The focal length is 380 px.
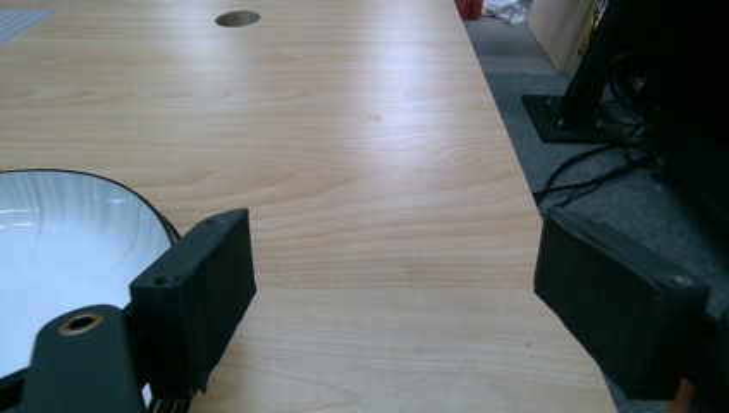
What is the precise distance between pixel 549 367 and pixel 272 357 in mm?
117

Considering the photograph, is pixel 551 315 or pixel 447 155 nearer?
pixel 551 315

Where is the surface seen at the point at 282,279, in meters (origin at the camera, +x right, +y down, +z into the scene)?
(-0.040, 0.037, 0.186)

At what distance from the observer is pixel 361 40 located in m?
0.374

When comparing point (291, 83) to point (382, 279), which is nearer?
point (382, 279)

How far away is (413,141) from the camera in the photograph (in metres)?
0.261

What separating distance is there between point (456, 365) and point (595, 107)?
1.443m

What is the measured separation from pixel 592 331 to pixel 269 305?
13.9cm

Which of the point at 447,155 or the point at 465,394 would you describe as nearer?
the point at 465,394

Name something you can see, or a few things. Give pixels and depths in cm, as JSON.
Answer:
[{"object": "floor", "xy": [594, 172], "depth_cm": 120.5}, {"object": "plate", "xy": [59, 250], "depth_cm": 16.6}, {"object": "table", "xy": [344, 155], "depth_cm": 25.1}]

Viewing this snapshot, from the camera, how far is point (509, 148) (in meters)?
0.255

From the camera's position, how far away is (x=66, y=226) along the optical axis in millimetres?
169

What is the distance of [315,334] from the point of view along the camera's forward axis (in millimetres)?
167

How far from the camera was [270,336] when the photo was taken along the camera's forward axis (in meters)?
0.166

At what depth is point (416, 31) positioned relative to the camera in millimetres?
388

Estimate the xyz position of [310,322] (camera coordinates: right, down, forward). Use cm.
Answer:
(-2.4, 5.3, 17.1)

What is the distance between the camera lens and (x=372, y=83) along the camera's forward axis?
0.316m

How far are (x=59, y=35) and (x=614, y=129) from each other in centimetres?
151.1
